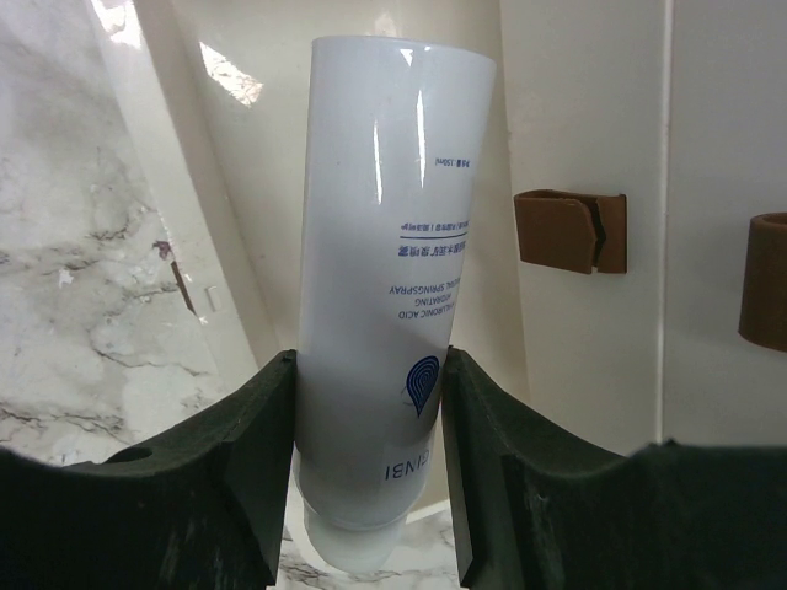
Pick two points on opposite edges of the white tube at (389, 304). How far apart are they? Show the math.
Physical size ≈ 3.9 cm
Edges: (300, 299), (453, 309)
Apparent size = sqrt((453 - 300)^2 + (309 - 299)^2) = 153 px
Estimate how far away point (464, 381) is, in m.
0.114
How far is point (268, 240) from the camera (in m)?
0.238
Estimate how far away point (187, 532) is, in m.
0.062
